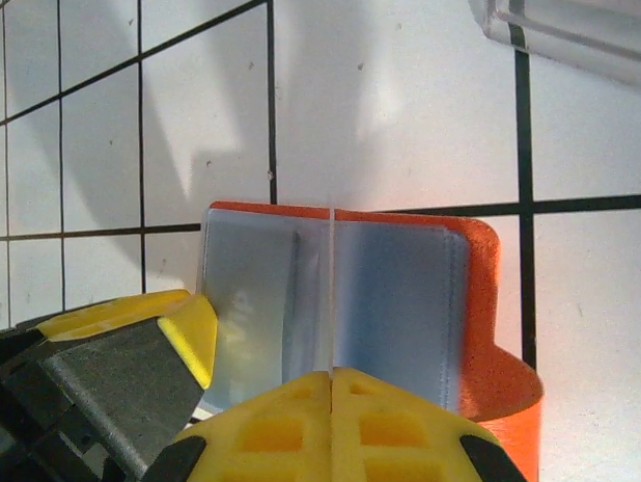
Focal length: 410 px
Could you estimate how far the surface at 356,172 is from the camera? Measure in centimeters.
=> approximately 16 centimeters
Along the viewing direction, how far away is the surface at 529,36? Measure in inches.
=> approximately 5 inches
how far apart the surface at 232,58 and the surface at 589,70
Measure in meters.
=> approximately 0.15 meters
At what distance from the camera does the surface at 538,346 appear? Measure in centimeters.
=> approximately 12 centimeters
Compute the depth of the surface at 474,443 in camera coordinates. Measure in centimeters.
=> approximately 6 centimeters
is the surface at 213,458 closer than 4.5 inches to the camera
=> yes
